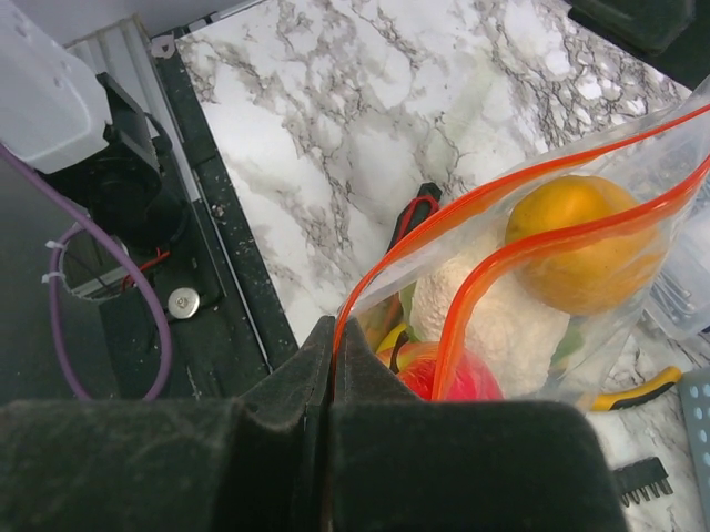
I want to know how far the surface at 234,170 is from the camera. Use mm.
438
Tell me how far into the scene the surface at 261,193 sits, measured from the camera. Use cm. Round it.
43
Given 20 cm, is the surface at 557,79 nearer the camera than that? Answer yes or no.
no
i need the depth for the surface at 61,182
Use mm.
288
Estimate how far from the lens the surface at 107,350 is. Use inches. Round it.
15
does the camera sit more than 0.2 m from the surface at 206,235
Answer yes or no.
yes
